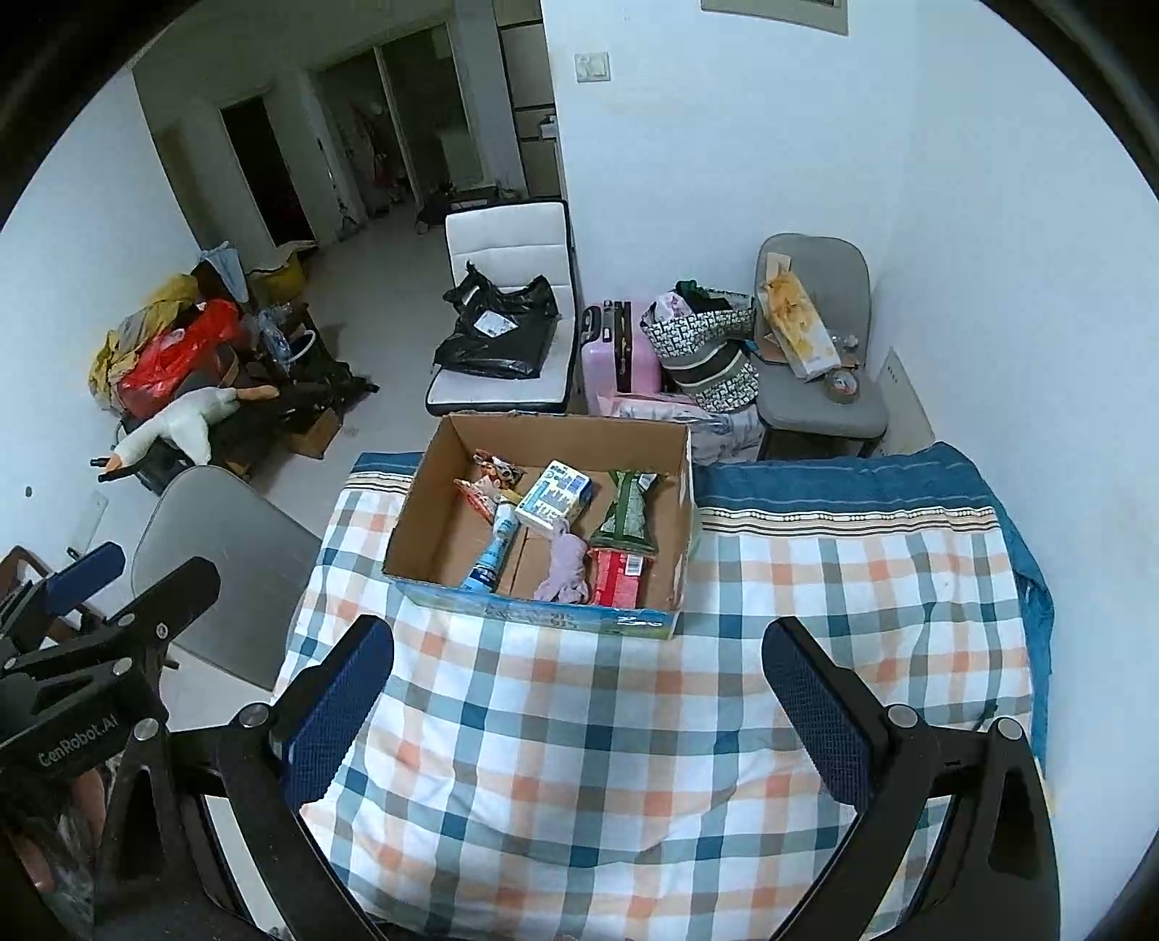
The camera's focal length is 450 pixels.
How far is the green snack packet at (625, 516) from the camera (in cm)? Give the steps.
True span ≈ 11.5 cm
Edges: (622, 550), (630, 471)
Apparent span = √((630 - 622)² + (550 - 471)²) = 79 px
Depth = focal length · true span / apparent span = 450 · 11.5 / 79 = 65.5 cm
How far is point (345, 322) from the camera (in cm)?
271.7
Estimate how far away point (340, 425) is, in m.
2.082
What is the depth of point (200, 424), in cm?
127.1
